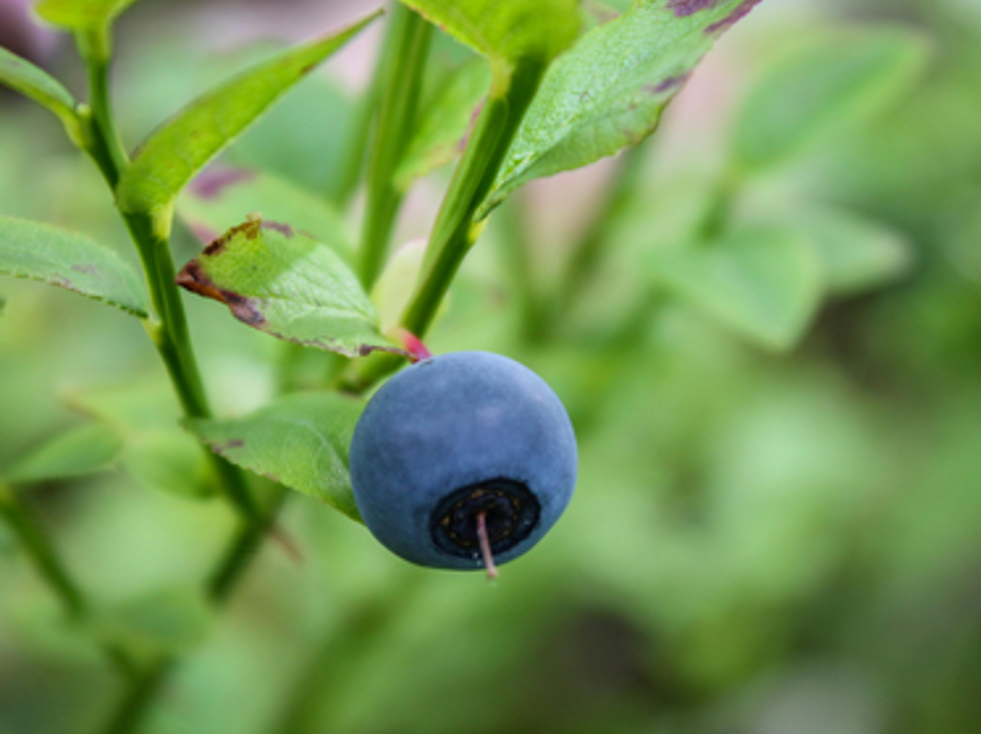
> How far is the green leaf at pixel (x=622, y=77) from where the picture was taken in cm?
approx. 5.5 centimetres
